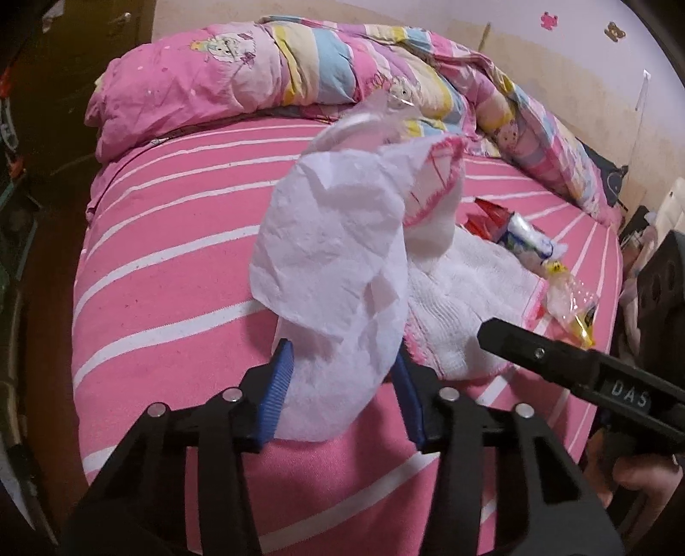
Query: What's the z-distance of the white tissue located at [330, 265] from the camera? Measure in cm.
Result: 10.3 centimeters
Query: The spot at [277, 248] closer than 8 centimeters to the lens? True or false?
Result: False
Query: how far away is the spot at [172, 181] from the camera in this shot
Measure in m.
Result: 0.232 meters
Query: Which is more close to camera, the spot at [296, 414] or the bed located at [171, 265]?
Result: The spot at [296, 414]
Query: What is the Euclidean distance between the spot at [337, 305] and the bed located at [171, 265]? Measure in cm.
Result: 14.0 centimeters
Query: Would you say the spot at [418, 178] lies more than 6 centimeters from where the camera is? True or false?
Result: True
